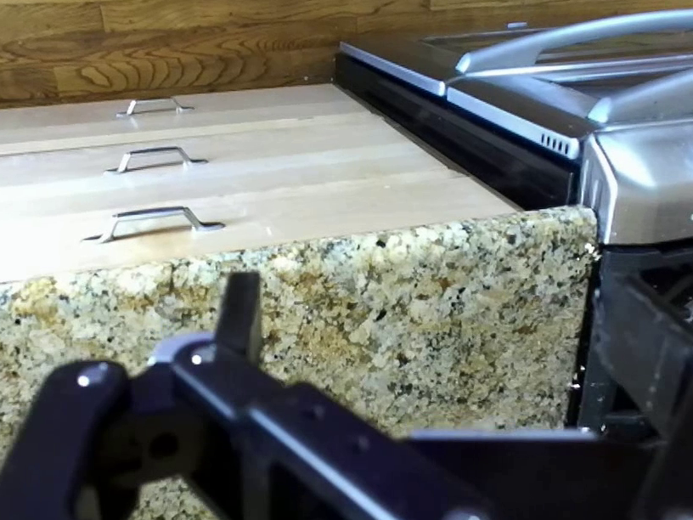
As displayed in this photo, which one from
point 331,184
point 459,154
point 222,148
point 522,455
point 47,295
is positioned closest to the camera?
point 522,455

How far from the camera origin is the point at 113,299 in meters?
0.465

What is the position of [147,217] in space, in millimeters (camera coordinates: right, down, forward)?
(-198, -43, 607)

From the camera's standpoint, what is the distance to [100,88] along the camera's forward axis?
47.39 inches

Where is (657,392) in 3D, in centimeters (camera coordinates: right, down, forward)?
(6.6, 2.8, 13.6)

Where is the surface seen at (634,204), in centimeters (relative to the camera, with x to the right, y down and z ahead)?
(24.5, -4.8, 54.4)

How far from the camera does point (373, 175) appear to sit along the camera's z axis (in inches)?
28.67

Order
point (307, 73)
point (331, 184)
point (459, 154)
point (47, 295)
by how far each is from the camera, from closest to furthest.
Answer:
point (47, 295) → point (331, 184) → point (459, 154) → point (307, 73)

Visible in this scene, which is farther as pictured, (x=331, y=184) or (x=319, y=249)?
(x=331, y=184)

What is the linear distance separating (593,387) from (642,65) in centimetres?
44.8

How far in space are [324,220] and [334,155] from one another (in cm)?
23.3

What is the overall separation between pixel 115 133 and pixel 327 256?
62.1cm

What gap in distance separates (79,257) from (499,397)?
41.7 centimetres

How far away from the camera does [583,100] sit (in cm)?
63.8

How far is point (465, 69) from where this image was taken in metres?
0.833

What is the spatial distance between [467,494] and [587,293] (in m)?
0.558

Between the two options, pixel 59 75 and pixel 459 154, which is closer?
pixel 459 154

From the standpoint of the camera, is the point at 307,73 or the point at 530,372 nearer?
the point at 530,372

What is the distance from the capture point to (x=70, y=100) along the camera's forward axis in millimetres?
1199

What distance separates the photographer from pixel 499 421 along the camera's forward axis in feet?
2.081

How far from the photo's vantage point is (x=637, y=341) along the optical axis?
14.4cm

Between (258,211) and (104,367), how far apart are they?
533 millimetres

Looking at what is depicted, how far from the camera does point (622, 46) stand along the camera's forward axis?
0.942 meters
